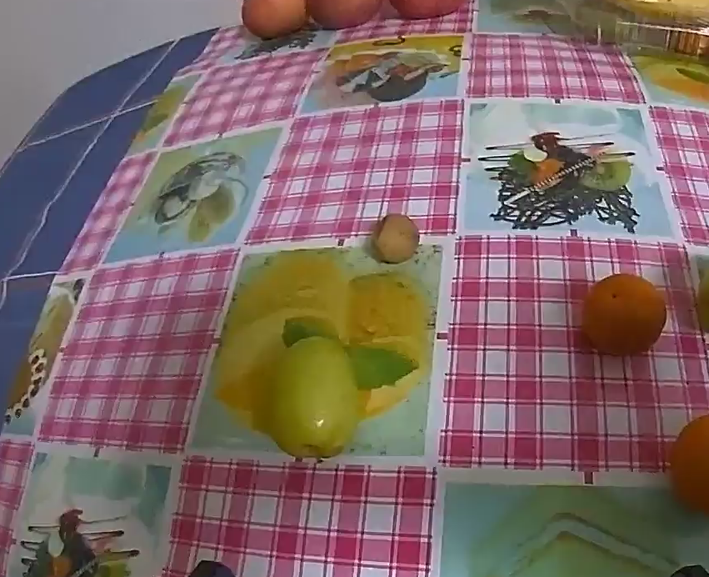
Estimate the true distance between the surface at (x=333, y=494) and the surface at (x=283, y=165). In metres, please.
0.216m.
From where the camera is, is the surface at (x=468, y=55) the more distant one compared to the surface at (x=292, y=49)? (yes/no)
No.
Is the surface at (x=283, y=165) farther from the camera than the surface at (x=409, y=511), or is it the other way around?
The surface at (x=283, y=165).
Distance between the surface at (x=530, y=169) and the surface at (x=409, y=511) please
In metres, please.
0.198m.
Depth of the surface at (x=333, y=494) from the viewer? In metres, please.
0.194m.
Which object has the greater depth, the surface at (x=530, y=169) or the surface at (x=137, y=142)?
The surface at (x=137, y=142).
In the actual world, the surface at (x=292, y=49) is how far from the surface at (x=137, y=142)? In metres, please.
0.159m.
